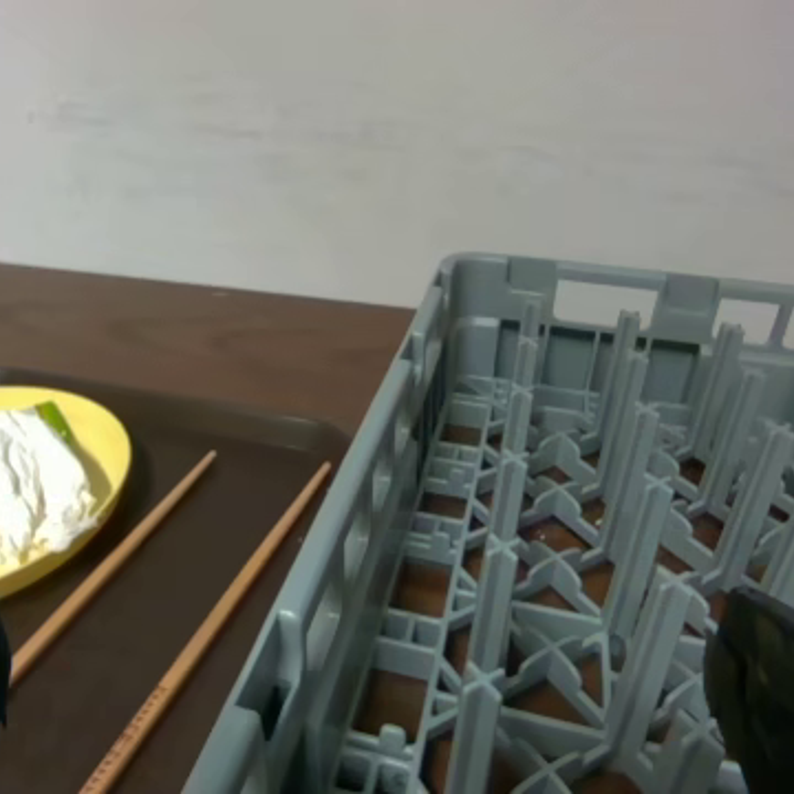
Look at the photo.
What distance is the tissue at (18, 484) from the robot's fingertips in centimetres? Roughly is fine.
30 cm
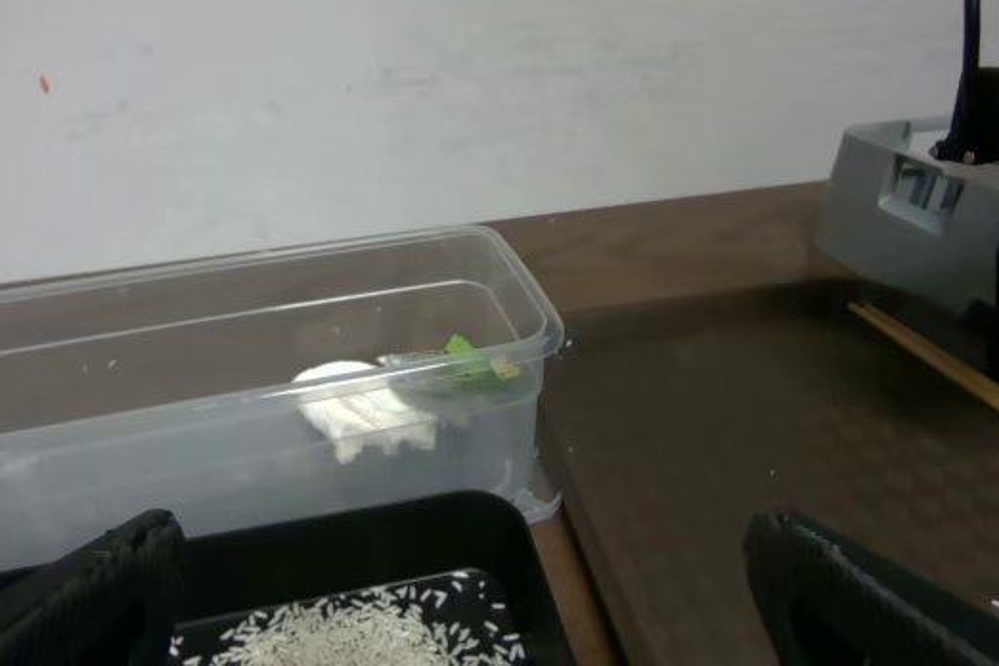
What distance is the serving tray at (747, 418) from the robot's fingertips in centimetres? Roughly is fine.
31 cm
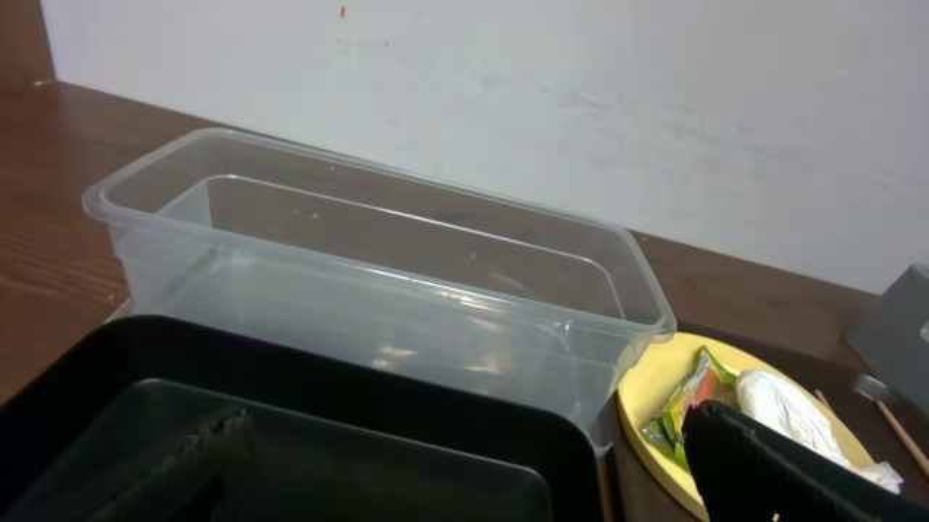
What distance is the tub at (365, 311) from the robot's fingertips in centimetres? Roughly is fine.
17 cm
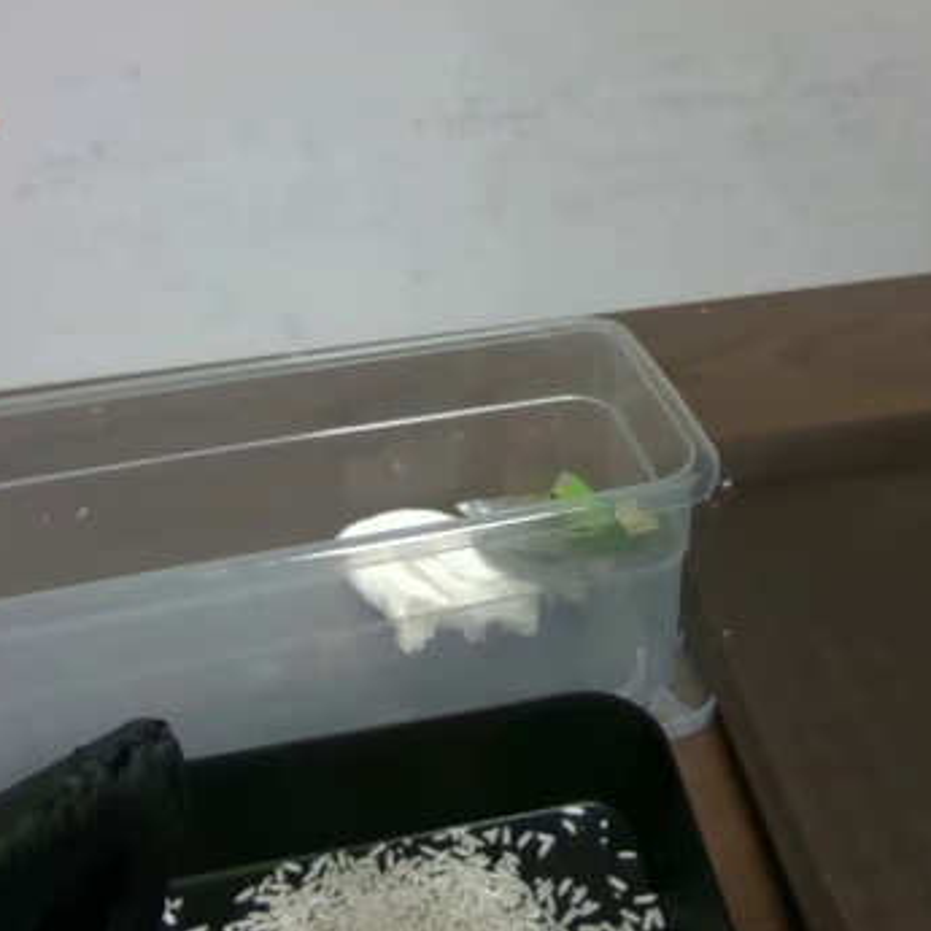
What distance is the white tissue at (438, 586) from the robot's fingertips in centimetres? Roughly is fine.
17 cm
